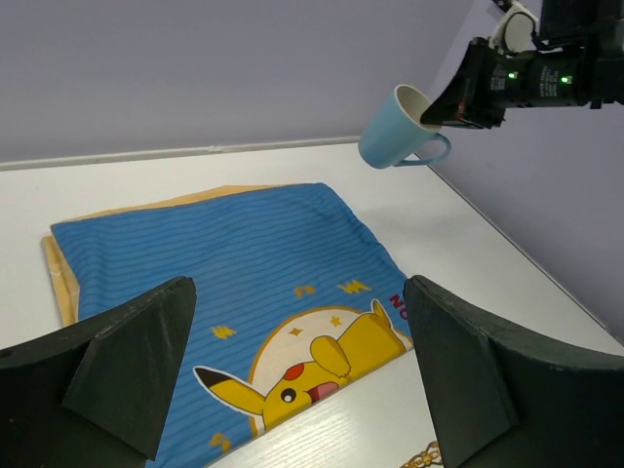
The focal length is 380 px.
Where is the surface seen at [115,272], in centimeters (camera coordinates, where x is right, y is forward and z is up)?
(-25.6, 48.7, -4.2)

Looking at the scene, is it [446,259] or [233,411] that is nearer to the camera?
[233,411]

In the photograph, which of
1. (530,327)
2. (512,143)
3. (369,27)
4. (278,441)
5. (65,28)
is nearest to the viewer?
(278,441)

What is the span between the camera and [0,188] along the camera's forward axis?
0.547 meters

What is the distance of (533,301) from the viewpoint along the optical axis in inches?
26.80

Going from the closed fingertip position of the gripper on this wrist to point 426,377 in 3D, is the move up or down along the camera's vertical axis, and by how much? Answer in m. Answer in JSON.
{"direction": "down", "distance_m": 0.029}

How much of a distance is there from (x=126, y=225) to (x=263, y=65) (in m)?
0.380

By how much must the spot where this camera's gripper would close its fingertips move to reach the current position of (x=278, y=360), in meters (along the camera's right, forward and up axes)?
(-0.039, 0.320, -0.133)

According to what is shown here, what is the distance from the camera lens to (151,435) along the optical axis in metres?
0.111

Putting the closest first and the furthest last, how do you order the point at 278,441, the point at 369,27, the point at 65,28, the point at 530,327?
1. the point at 278,441
2. the point at 65,28
3. the point at 530,327
4. the point at 369,27

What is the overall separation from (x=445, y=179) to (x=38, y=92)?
82.0cm

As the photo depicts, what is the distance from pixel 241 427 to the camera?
1.302 ft

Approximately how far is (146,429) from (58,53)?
0.614m

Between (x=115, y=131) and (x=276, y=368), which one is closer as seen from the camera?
(x=276, y=368)

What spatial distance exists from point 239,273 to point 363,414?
0.248 meters

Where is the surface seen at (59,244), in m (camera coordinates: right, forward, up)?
(-0.326, 0.483, -0.006)

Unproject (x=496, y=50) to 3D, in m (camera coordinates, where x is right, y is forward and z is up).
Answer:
(0.214, 0.443, 0.222)

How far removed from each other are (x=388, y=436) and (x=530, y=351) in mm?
425

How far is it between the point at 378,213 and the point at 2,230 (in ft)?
1.946

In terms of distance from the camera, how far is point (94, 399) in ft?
0.272

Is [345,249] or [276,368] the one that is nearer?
[276,368]

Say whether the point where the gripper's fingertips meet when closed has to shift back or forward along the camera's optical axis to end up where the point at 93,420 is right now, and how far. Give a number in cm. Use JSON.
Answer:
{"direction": "back", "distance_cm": 6.7}

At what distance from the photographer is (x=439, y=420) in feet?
0.373

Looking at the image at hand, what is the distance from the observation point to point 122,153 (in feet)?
2.224

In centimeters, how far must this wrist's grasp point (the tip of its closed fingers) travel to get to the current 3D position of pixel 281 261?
43.4

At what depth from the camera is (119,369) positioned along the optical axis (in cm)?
9.3

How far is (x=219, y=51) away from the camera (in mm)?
638
